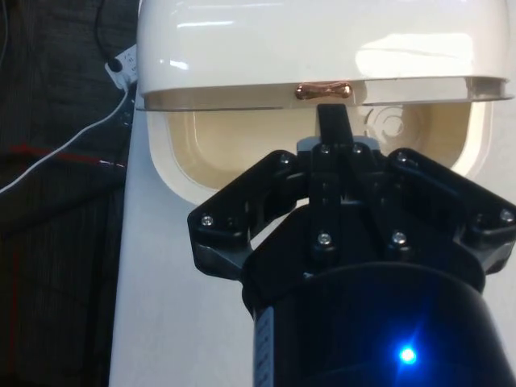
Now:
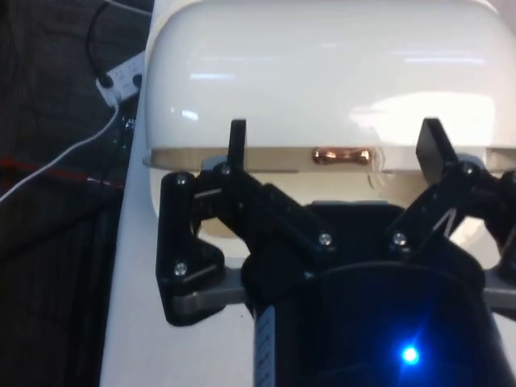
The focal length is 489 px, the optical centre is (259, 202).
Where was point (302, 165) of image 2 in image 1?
[286, 102]
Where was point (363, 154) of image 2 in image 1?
[343, 87]
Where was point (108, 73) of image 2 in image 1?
[117, 57]
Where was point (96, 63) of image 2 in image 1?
[105, 48]
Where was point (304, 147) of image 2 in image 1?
[288, 83]
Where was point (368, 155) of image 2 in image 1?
[348, 88]
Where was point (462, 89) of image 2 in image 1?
[439, 22]
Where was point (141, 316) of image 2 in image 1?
[150, 277]
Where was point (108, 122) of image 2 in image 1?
[118, 105]
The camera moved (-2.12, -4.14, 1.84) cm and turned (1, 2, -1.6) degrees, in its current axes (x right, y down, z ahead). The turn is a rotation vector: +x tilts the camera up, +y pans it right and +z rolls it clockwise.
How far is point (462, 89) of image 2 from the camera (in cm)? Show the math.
Match in image 1: (439, 22)
Lens distortion: small
With the camera's turn undone = (439, 22) rotated by (-1, -2, 1.6) degrees = (424, 39)
Disparity in y = 39 - 89 = -50 px
Pixels from centre = 39 - 202 = -163 px
Depth = (focal length * move down - pixels from centre * move ahead) / disparity = (489 * (-4.14) - (-163) * 1.84) / (-50) = (-2024.46 - (-299.92)) / (-50) = -1724.54 / (-50) = 34.5 cm
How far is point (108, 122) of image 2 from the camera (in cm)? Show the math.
Match in image 1: (118, 105)
Lens distortion: small
With the camera's turn undone = (118, 105) rotated by (-1, -2, 1.6) degrees = (103, 109)
Disparity in y = 109 - 122 = -13 px
Pixels from centre = 109 - 202 = -93 px
Depth = (focal length * move down - pixels from centre * move ahead) / disparity = (489 * (-4.14) - (-93) * 1.84) / (-13) = (-2024.46 - (-171.12)) / (-13) = -1853.34 / (-13) = 142.6 cm
